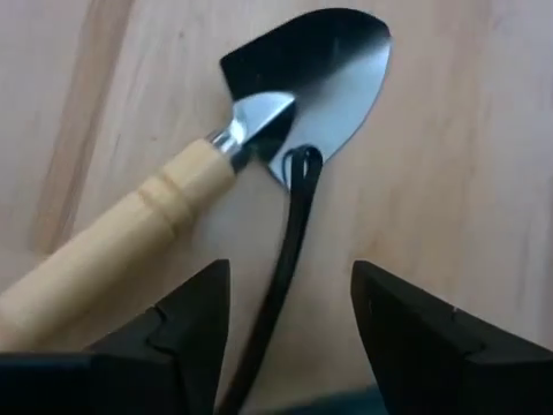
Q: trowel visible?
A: yes
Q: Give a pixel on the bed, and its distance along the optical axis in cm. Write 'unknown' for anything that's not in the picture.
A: unknown
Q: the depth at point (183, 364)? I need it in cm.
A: Seen from the camera, point (183, 364) lies at a depth of 6.1 centimeters.
